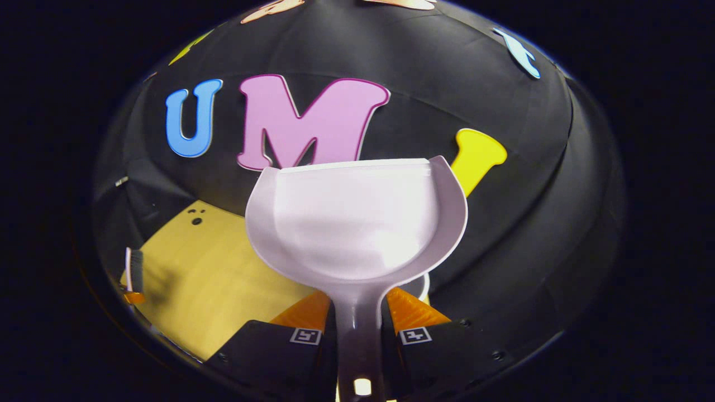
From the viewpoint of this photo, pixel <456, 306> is 607 millimeters away.
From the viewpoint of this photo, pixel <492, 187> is 372 millimeters away.
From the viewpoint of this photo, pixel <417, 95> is 268 millimeters away.
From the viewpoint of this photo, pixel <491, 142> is 298 millimeters away.
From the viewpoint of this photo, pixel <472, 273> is 578 millimeters away.
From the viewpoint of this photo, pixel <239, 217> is 654 millimeters away.
